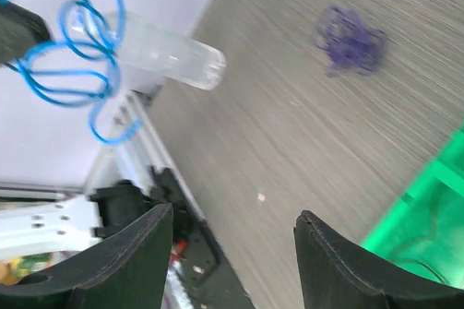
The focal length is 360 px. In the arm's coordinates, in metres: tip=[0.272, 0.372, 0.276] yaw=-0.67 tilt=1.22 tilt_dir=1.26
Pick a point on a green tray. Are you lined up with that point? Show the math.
Green tray: at (458, 230)
Spot straight below the gripper: (392, 228)
Error right in the picture: about 0.029 m
Error up in the picture: about 0.000 m
Picture right, in the arm's axes = (cos(yaw), sin(yaw)) = (cos(-0.67), sin(-0.67)) = (0.784, -0.621)
Picture up, in the arm's axes = (-sin(yaw), cos(yaw)) = (0.621, 0.784)
Move = error right * picture right + error up * picture up = 0.029 * (0.784, -0.621) + 0.000 * (0.621, 0.784) = (0.023, -0.018) m
New position = tip + move = (0.272, 0.372) + (0.023, -0.018) = (0.295, 0.354) m
Distance to move = sqrt(0.023^2 + (-0.018)^2) = 0.029 m
Lined up (within 0.02 m)? 0.029 >= 0.02, so no
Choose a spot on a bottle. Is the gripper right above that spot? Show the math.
Bottle: at (155, 48)
Spot straight below the gripper: (392, 228)
Error right in the picture: about -0.272 m
Error up in the picture: about 0.239 m
Picture right, in the arm's axes = (cos(yaw), sin(yaw)) = (cos(-0.67), sin(-0.67)) = (0.784, -0.621)
Picture up, in the arm's axes = (-sin(yaw), cos(yaw)) = (0.621, 0.784)
Move = error right * picture right + error up * picture up = -0.272 * (0.784, -0.621) + 0.239 * (0.621, 0.784) = (-0.065, 0.356) m
New position = tip + move = (0.272, 0.372) + (-0.065, 0.356) = (0.207, 0.728) m
Distance to move = sqrt((-0.065)^2 + 0.356^2) = 0.362 m
Lined up (within 0.02 m)? 0.362 >= 0.02, so no
